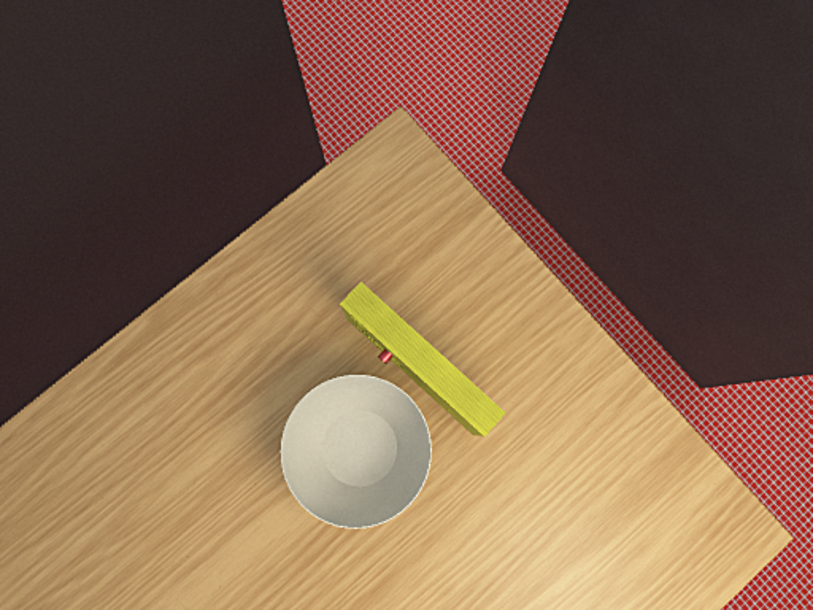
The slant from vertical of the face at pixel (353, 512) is 25°.
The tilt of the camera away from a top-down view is 10°.
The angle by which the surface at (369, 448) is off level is 0°.
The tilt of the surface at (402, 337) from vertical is 90°.
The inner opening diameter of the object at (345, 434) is 0.146 m.
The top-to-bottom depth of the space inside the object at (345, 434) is 0.069 m.
